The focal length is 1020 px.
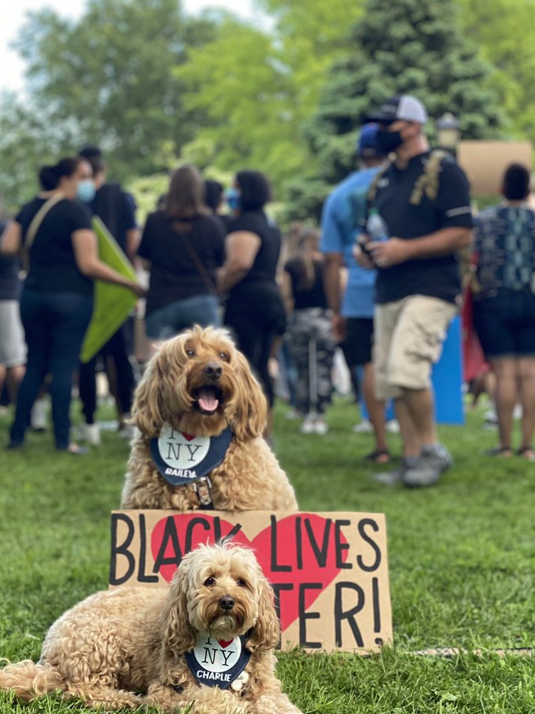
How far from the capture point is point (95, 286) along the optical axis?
9.47 m

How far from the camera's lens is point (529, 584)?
15.7 ft

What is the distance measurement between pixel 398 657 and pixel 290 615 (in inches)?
17.8

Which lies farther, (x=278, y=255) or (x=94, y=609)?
(x=278, y=255)

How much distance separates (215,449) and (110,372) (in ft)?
21.7

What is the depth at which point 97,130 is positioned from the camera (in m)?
53.2

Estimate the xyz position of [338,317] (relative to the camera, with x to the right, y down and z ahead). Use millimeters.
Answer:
(654, -362, 9350)

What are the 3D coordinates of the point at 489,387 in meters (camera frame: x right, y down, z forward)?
(3.05, 0.41, 13.94)

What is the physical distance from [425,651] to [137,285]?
236 inches

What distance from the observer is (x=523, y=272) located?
29.0 feet

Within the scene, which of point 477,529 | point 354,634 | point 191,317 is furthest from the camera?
point 191,317

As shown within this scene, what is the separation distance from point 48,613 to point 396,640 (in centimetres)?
146

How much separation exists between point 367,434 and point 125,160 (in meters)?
43.9

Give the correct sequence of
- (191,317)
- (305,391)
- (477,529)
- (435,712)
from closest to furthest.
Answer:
1. (435,712)
2. (477,529)
3. (191,317)
4. (305,391)

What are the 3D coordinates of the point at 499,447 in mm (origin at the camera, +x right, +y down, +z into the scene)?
(2145, 839, 9401)

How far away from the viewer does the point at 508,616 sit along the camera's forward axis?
4.28m

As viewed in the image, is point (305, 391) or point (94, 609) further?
point (305, 391)

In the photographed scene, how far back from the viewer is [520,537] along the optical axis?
5.92 m

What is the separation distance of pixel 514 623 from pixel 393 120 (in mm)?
4416

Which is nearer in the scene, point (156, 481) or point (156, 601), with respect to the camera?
point (156, 601)

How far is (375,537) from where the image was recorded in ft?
13.2

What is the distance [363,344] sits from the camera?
8991 millimetres

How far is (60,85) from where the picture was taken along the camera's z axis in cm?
5318
